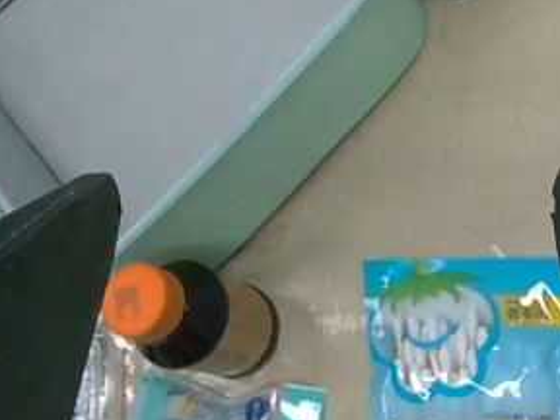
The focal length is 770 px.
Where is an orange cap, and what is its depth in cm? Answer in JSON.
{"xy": [142, 300], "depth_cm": 28.9}
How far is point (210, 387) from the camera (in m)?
0.369
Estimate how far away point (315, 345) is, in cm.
36.2
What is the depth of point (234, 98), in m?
0.419
